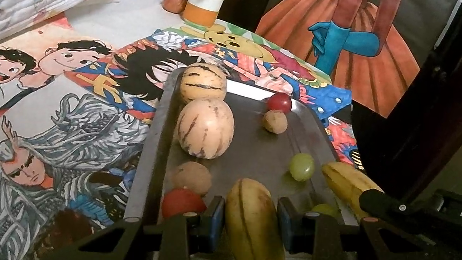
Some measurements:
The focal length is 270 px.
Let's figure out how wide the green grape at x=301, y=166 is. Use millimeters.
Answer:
26 millimeters.
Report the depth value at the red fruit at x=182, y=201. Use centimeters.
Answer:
15.5 centimeters.
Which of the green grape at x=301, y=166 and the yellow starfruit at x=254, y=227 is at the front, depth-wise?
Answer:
The yellow starfruit.
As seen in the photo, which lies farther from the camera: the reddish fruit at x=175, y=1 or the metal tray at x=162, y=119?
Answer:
The reddish fruit.
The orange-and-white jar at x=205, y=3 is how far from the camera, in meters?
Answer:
0.533 meters.
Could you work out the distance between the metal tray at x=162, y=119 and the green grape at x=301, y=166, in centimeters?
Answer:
13.7 centimeters.
